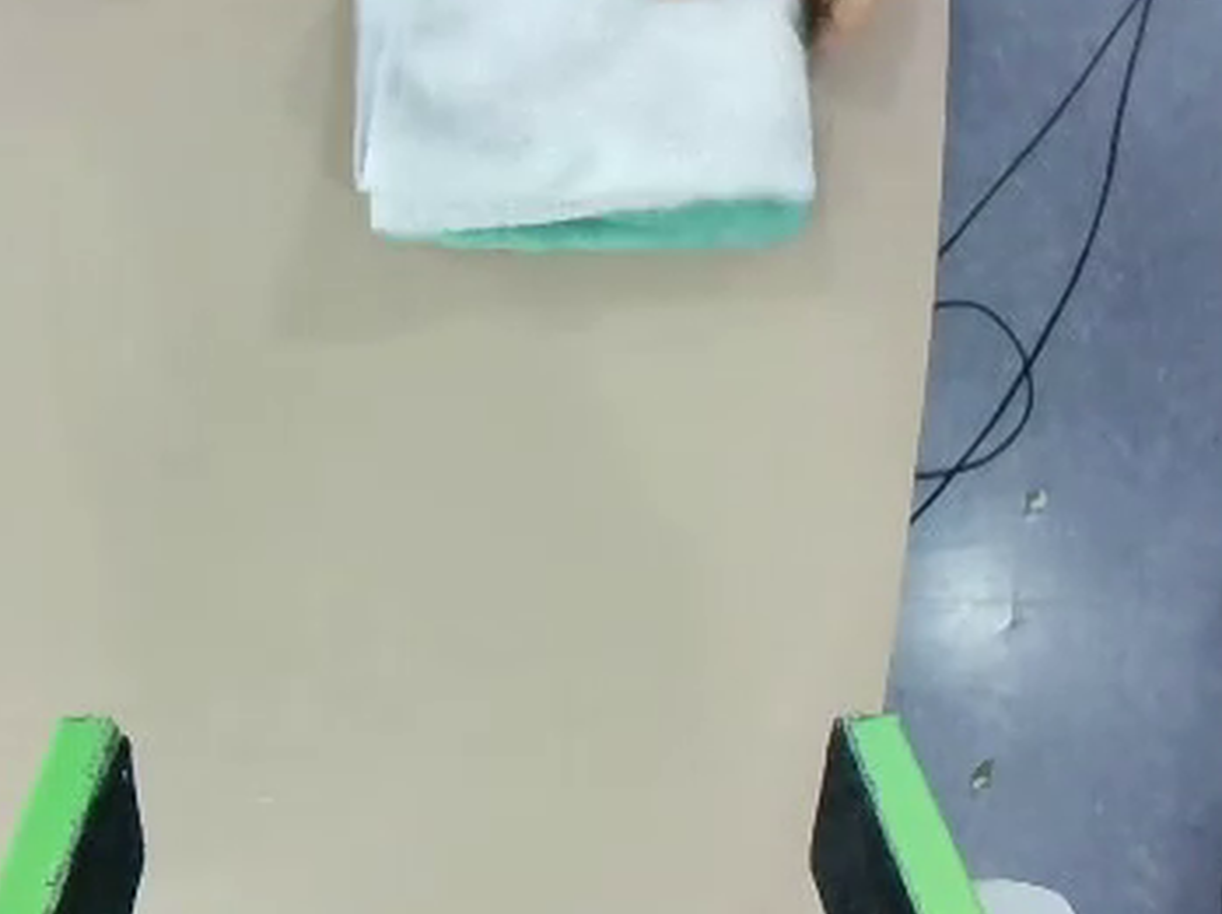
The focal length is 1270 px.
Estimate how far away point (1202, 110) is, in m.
1.276
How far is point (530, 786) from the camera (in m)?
0.551
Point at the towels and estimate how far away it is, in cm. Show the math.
Position in the image: (537, 82)
Endpoints: (356, 33), (801, 12)
Span in the image = √((801 − 356)² + (33 − 12)²) = 445 px
Actual span ≈ 17.2 cm
Distance = focal length × actual span ÷ span in the image = 1270 × 17.2 ÷ 445 = 49.1 cm
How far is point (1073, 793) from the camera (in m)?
1.379
